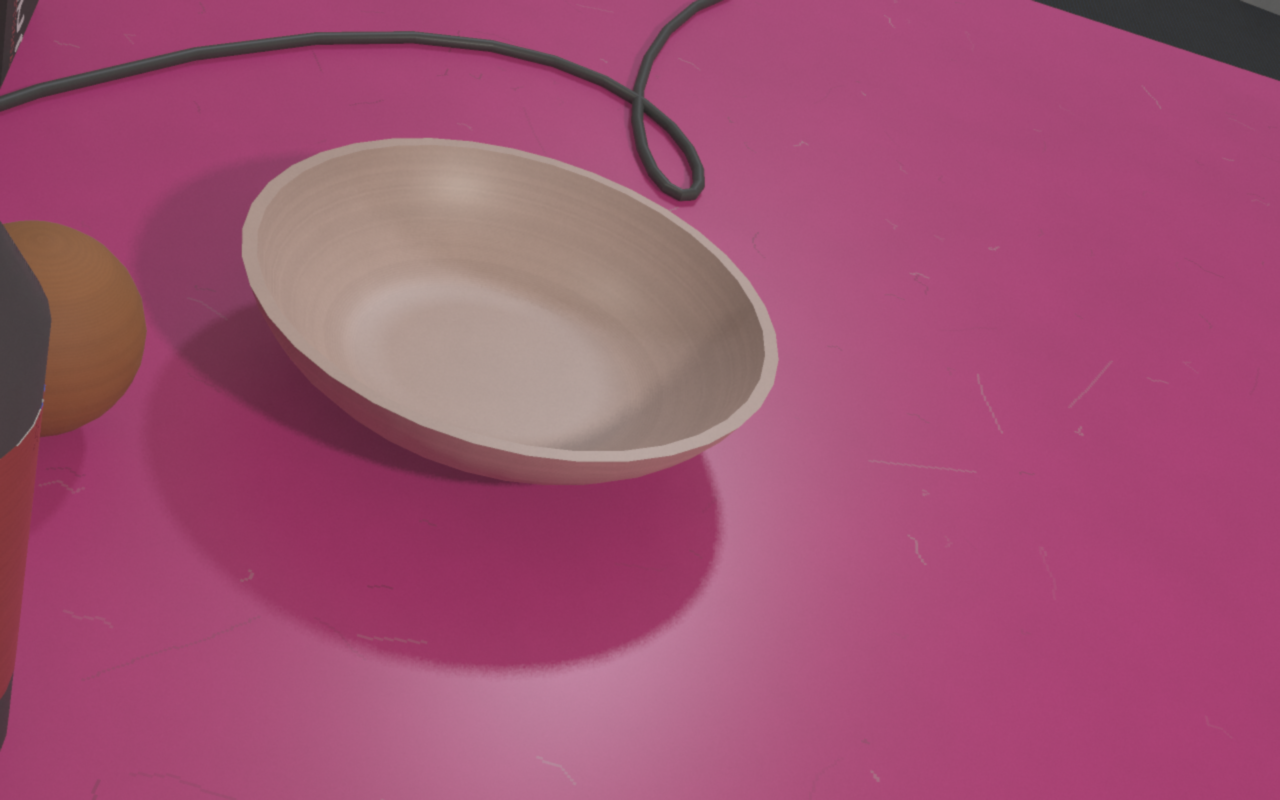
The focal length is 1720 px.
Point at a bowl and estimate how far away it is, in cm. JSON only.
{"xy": [506, 310], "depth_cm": 39.5}
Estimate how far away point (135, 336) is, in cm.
31.4
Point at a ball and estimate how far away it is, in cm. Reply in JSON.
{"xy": [83, 323], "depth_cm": 30.3}
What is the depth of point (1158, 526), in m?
0.409
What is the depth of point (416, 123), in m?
0.462
